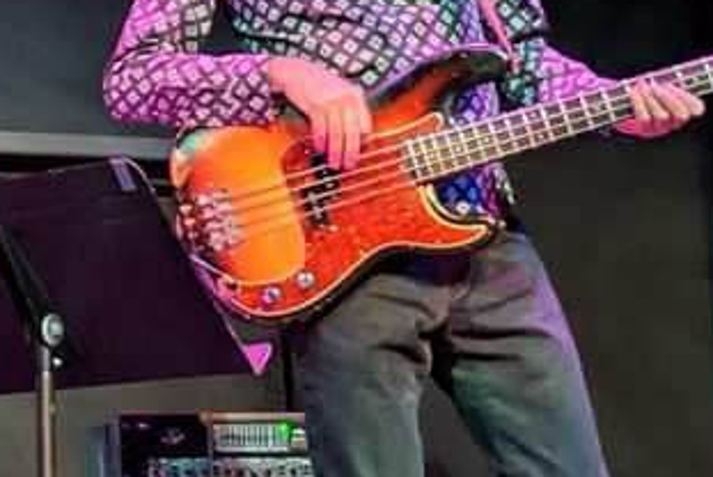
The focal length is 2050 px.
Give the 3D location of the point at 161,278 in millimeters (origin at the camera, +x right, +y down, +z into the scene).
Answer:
(-307, 63, 3264)

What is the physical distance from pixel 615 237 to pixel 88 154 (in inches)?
63.1

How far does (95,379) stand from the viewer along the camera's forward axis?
3.47m

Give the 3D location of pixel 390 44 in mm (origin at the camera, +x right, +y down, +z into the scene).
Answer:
(59, -336, 3545)

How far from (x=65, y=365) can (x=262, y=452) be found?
1124 millimetres

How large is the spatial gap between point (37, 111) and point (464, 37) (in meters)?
2.22

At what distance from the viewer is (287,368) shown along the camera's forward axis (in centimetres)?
556

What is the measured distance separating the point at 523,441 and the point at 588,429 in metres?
0.11

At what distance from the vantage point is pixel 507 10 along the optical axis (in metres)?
3.75

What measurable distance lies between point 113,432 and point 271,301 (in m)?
1.15

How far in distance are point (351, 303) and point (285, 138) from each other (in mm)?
322

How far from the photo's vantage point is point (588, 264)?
19.8ft

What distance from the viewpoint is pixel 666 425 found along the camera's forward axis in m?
6.05

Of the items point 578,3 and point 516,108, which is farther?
point 578,3

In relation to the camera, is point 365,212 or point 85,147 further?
point 85,147

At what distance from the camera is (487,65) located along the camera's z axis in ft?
11.3

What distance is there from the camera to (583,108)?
355 centimetres

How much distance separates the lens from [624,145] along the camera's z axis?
615 cm

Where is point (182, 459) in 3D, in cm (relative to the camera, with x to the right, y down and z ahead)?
(-37, 47, 446)

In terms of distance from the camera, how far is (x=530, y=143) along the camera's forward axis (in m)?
3.50
